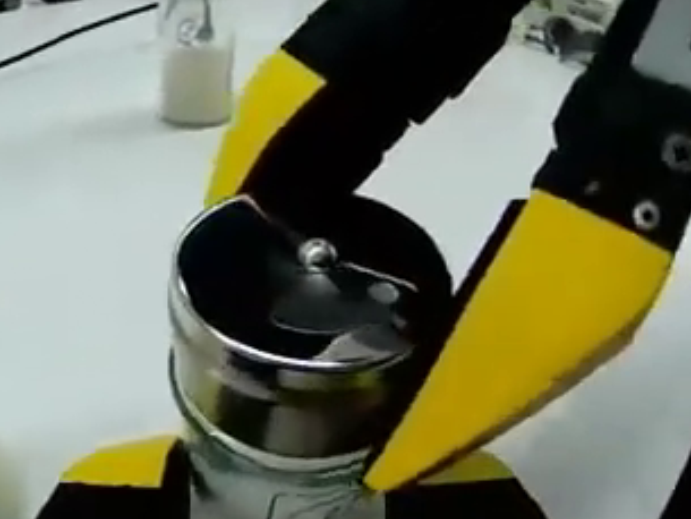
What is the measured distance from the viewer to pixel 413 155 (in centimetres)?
32.3

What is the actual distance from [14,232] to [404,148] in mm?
256

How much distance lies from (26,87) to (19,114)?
8.0cm

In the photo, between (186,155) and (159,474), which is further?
(186,155)

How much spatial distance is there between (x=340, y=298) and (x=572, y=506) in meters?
0.12

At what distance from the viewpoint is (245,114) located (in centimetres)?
8.8

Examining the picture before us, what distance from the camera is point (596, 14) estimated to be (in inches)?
57.87

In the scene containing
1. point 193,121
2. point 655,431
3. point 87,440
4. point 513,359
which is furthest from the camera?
point 193,121

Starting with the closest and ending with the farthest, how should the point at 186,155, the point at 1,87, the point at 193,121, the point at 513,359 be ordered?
the point at 513,359 → the point at 186,155 → the point at 193,121 → the point at 1,87

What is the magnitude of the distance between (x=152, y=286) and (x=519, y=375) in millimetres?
164

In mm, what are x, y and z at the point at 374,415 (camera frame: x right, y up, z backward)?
(5, -22, -66)

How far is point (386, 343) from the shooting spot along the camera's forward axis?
0.06m

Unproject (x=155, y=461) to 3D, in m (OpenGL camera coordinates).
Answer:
(-0.038, -0.043, -0.087)

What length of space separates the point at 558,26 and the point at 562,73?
247 mm

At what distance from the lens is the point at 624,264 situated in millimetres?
48

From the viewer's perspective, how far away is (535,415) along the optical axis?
6.27 inches

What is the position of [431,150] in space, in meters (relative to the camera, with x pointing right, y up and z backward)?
(0.063, 0.078, -0.336)

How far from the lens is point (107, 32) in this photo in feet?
1.80

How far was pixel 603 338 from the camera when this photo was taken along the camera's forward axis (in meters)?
0.05

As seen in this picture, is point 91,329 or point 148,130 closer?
point 91,329

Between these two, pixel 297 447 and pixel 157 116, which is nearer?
pixel 297 447

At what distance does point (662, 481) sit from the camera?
136 millimetres

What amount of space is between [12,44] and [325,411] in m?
0.69
